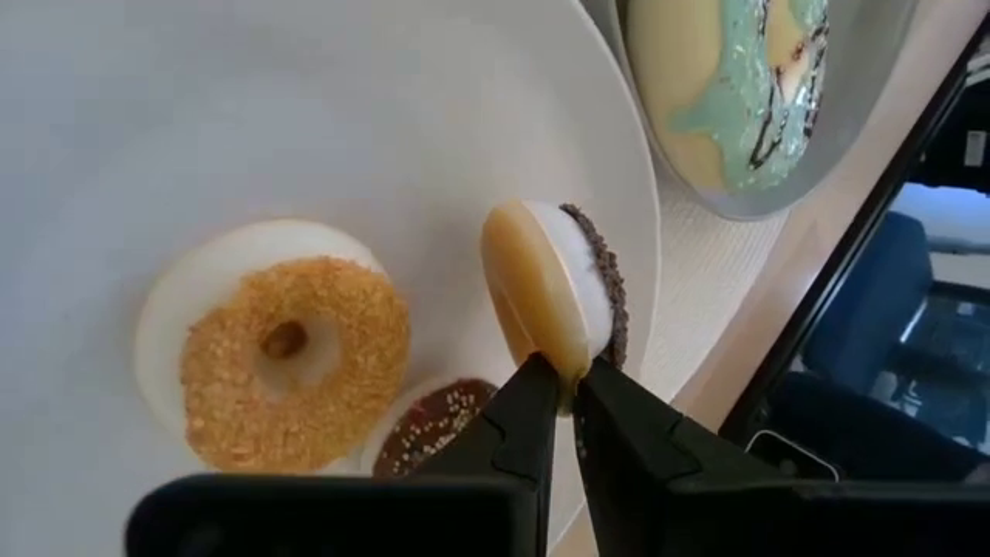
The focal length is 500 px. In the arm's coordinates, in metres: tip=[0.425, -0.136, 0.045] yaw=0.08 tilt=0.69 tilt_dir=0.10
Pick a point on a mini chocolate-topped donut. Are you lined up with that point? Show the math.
Mini chocolate-topped donut: pixel (557, 302)
Spot straight below the gripper: (456, 322)
Error right in the picture ≈ -0.004 m
Error up in the picture ≈ 0.018 m
Picture right, in the arm's axes = (cos(yaw), sin(yaw)) = (cos(0.08), sin(0.08)) = (0.997, 0.080)
Picture up, in the arm's axes = (-sin(yaw), cos(yaw)) = (-0.080, 0.997)
Move = error right × picture right + error up × picture up = -0.004 × (0.997, 0.080) + 0.018 × (-0.080, 0.997) = (-0.005, 0.018) m
Target = tip + move = (0.425, -0.136) + (-0.005, 0.018) = (0.420, -0.118) m
Length of the move = √((-0.005)² + 0.018²) = 0.019 m
Lined up (within 0.02 m)? 0.019 < 0.02, so yes
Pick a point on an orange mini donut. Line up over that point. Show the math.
Orange mini donut: pixel (294, 359)
Spot straight below the gripper: (456, 322)
Error right in the picture ≈ -0.045 m
Error up in the picture ≈ 0.007 m, ignoring height (the point only appears below the landing spot because of the viewpoint)
Picture right, in the arm's axes = (cos(yaw), sin(yaw)) = (cos(0.08), sin(0.08)) = (0.997, 0.080)
Picture up, in the arm's axes = (-sin(yaw), cos(yaw)) = (-0.080, 0.997)
Move = error right × picture right + error up × picture up = -0.045 × (0.997, 0.080) + 0.007 × (-0.080, 0.997) = (-0.045, 0.003) m
Target = tip + move = (0.425, -0.136) + (-0.045, 0.003) = (0.380, -0.133) m
Length of the move = √((-0.045)² + 0.003²) = 0.045 m
Lined up before the move (within 0.02 m)? 0.045 ≥ 0.02, so no
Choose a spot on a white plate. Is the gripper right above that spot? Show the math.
White plate: pixel (93, 140)
Spot straight below the gripper: (456, 322)
Error right in the picture ≈ -0.067 m
Error up in the picture ≈ 0.050 m
Picture right, in the arm's axes = (cos(yaw), sin(yaw)) = (cos(0.08), sin(0.08)) = (0.997, 0.080)
Picture up, in the arm's axes = (-sin(yaw), cos(yaw)) = (-0.080, 0.997)
Move = error right × picture right + error up × picture up = -0.067 × (0.997, 0.080) + 0.050 × (-0.080, 0.997) = (-0.071, 0.044) m
Target = tip + move = (0.425, -0.136) + (-0.071, 0.044) = (0.354, -0.092) m
Length of the move = √((-0.071)² + 0.044²) = 0.084 m
Lined up (within 0.02 m)? 0.084 ≥ 0.02, so no
